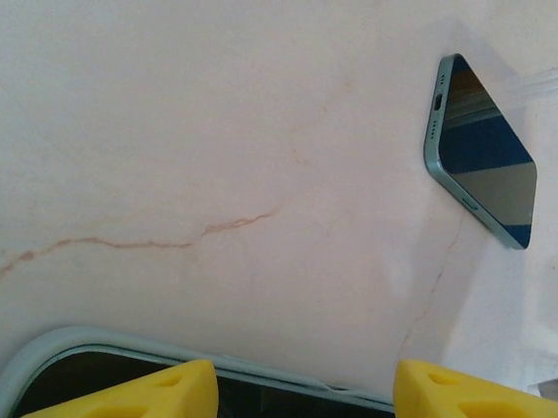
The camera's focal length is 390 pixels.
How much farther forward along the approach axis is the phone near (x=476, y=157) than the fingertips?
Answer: 153 mm.
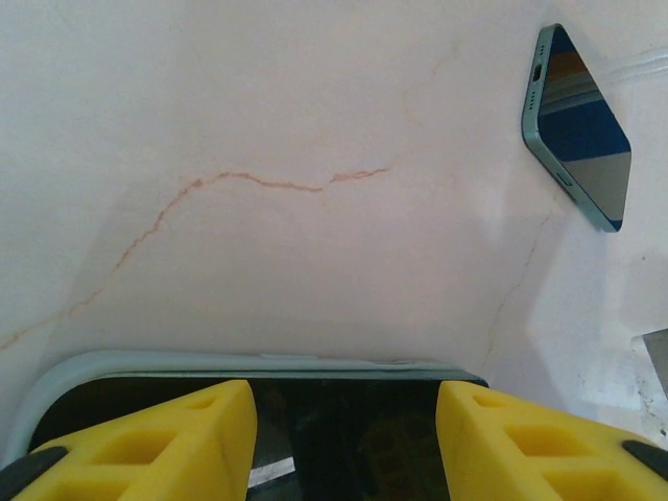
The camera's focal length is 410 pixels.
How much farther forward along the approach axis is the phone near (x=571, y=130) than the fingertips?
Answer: 167 mm.
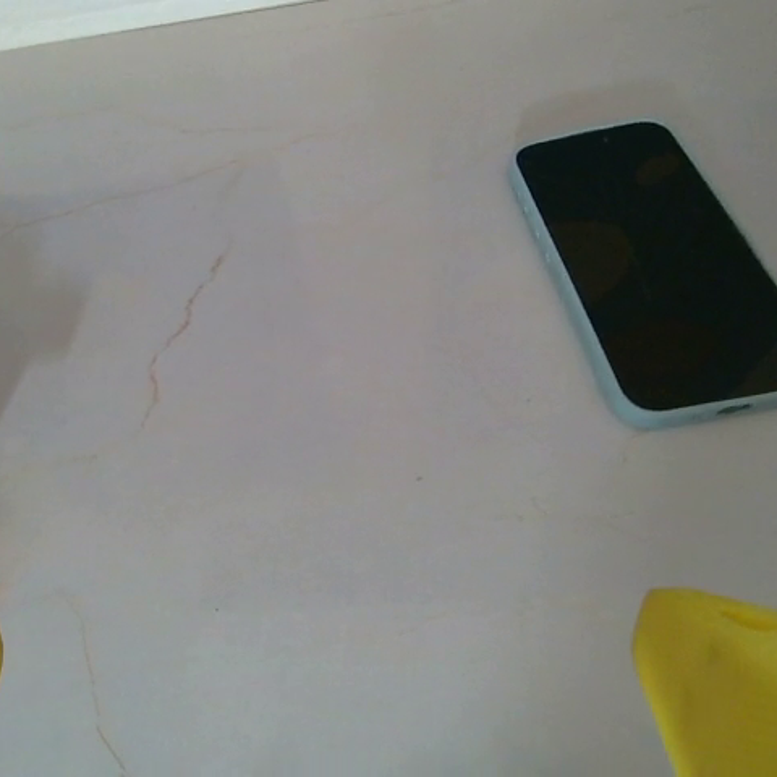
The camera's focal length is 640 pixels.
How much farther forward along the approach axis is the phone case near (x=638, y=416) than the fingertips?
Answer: 127 mm.
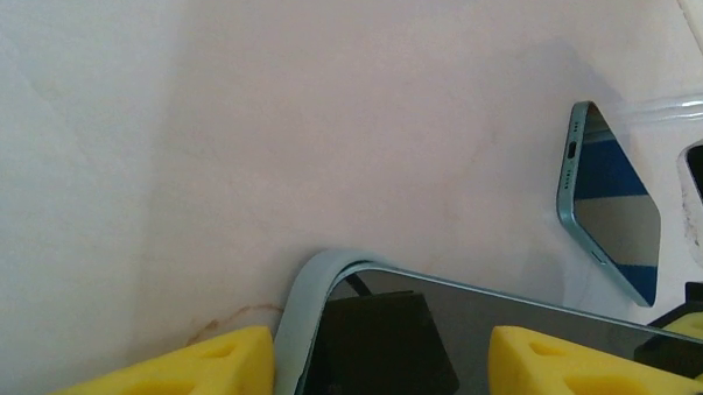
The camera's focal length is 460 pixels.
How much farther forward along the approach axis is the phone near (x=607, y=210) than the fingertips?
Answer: 146 mm.
